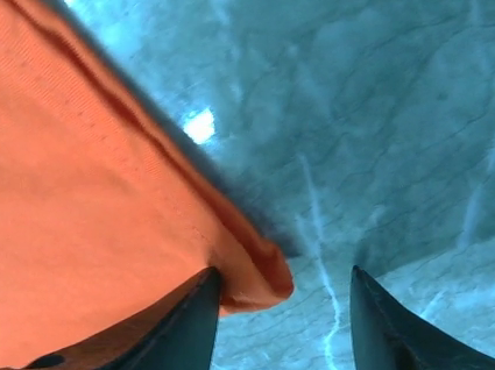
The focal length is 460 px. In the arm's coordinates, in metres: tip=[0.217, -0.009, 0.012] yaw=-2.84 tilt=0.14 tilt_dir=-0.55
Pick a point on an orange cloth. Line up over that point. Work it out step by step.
Orange cloth: at (63, 213)
Where the gripper would land: (283, 280)
Error right in the image ~ -0.068 m
Error up in the image ~ 0.022 m
Image right, in the arm's axes = (cos(yaw), sin(yaw)) = (cos(-2.84), sin(-2.84)) = (-0.955, -0.297)
Image up, in the arm's axes = (-sin(yaw), cos(yaw)) = (0.297, -0.955)
Move = error right * image right + error up * image up = -0.068 * (-0.955, -0.297) + 0.022 * (0.297, -0.955) = (0.071, -0.001) m
Target = tip + move = (0.217, -0.009) + (0.071, -0.001) = (0.288, -0.010) m
Length of the move = sqrt(0.071**2 + (-0.001)**2) = 0.071 m
Lined up to begin with (within 0.02 m)? 0.071 >= 0.02, so no
